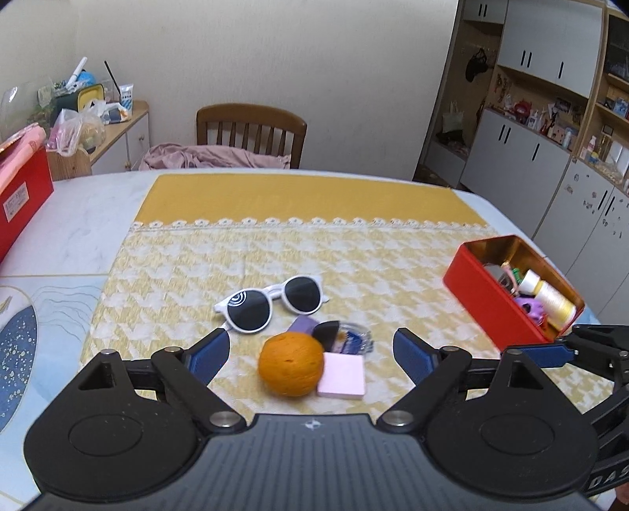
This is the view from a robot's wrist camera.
Question: Check whether the surface at (x=189, y=68) lies at a greater depth than the surface at (x=484, y=66). Write 1 for yes and 0 for no.
Answer: 0

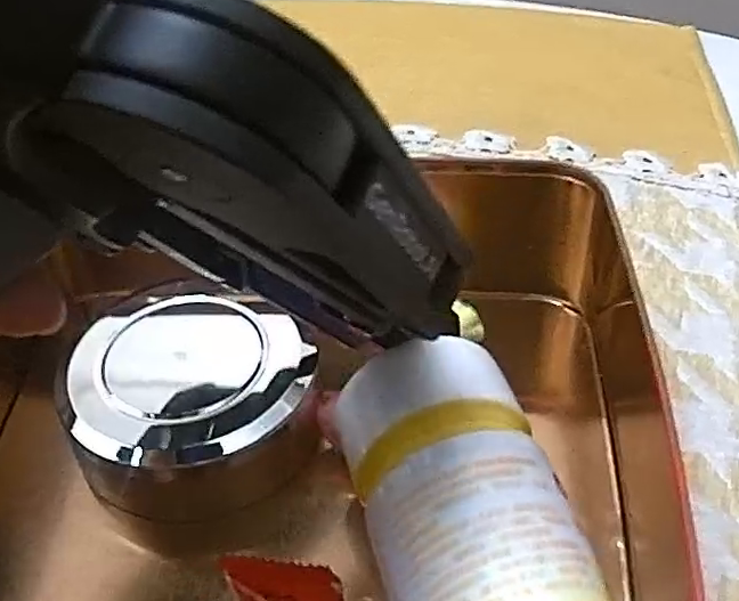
Question: Check whether the surface at (x=674, y=342) lies at a greater depth than the surface at (x=103, y=210). Write 1 for yes and 0 for no.
Answer: 1

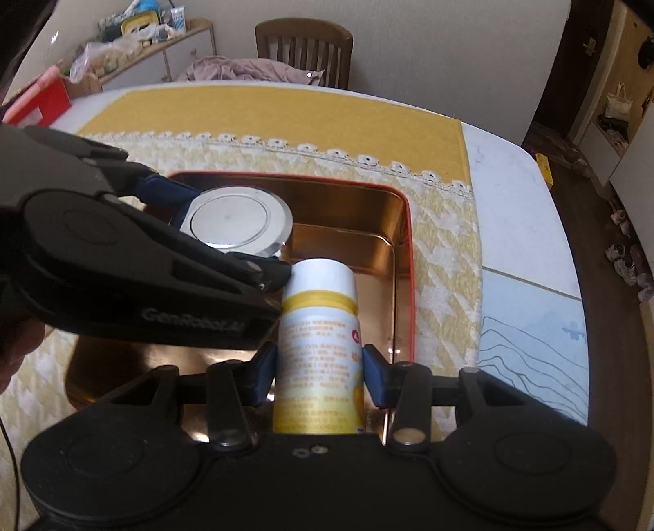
Question: Check whether the surface at (x=294, y=338) lies at a greater depth than the surface at (x=525, y=370). Write 1 for yes and 0 for no.
Answer: 0

